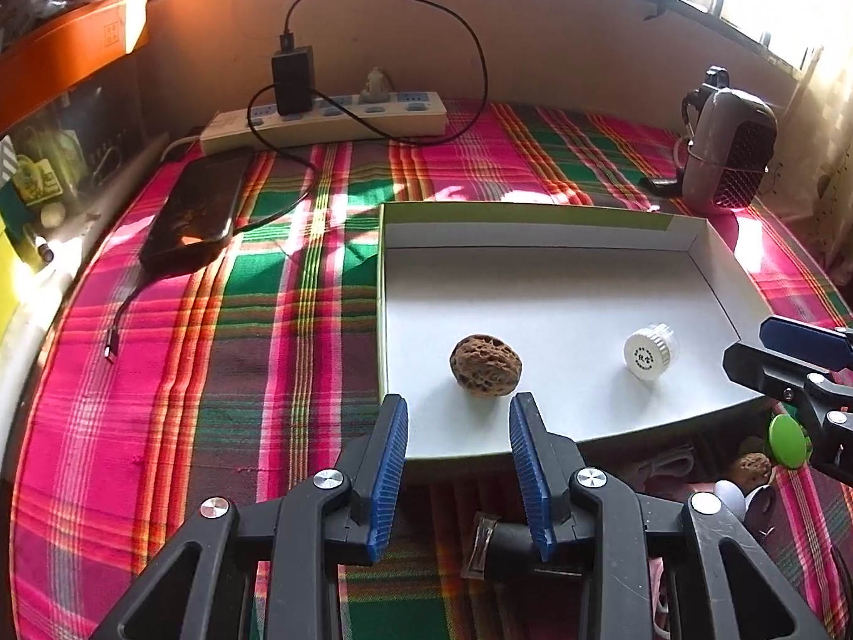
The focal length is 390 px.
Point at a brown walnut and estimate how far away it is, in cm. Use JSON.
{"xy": [485, 365], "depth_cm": 15.8}
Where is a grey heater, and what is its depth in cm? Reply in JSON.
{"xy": [733, 156], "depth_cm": 26.7}
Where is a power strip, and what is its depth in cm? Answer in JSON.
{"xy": [326, 116], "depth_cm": 32.9}
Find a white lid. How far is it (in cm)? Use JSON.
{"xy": [648, 351], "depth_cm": 18.0}
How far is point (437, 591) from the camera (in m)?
0.119
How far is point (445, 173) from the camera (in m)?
0.310
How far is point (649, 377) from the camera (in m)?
0.183
